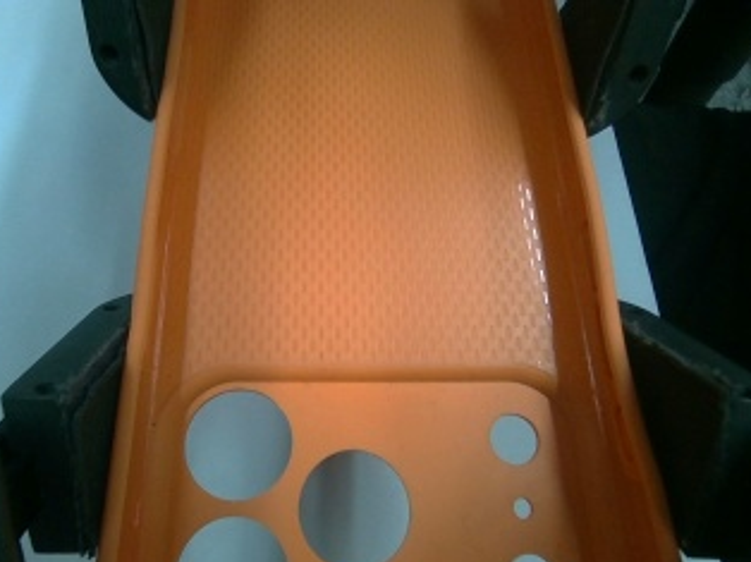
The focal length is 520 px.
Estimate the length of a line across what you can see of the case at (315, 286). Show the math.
Actual size ≈ 7.1 cm
Opposite edges: (137, 286), (611, 286)
Size in pixels = 611 − 137 = 474 px
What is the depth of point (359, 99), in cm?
9.8
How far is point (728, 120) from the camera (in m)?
0.32
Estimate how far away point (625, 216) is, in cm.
19.4
